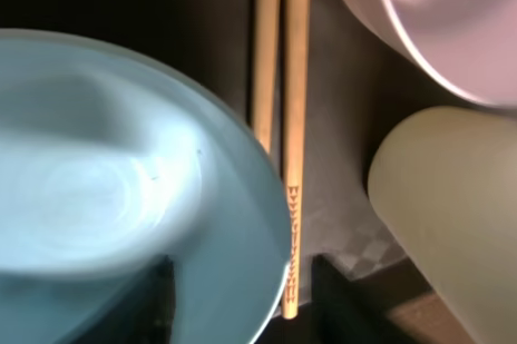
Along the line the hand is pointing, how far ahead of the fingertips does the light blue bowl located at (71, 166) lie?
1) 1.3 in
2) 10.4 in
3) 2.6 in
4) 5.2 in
1
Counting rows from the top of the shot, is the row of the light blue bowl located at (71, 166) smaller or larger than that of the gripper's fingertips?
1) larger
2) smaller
2
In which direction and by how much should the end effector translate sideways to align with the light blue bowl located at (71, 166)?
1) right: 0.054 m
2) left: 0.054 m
2
